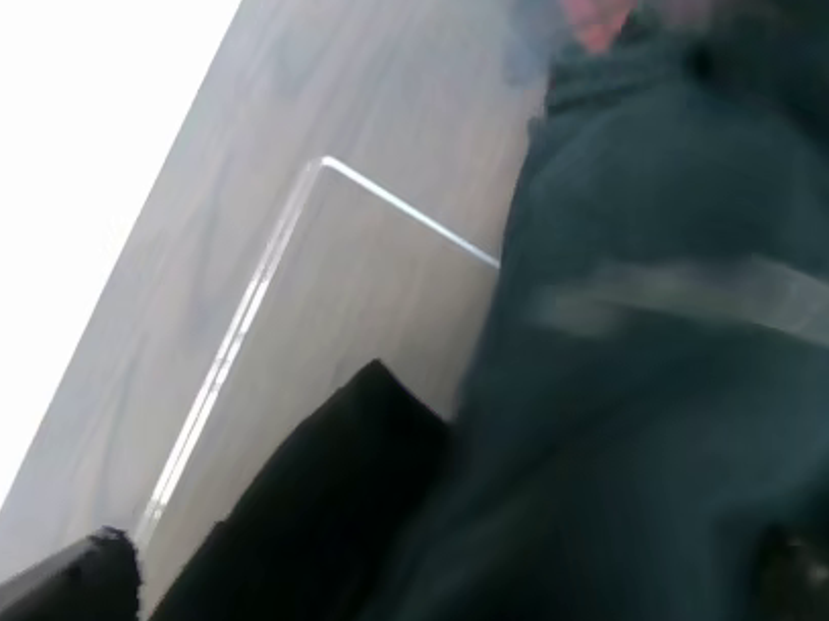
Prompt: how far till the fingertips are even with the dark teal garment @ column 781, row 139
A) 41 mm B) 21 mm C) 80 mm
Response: C

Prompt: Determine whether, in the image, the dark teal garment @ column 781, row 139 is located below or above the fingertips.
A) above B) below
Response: A

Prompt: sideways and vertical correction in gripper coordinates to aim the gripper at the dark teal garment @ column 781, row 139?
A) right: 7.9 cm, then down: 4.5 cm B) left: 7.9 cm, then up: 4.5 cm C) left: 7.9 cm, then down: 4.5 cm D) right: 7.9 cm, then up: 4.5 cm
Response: D

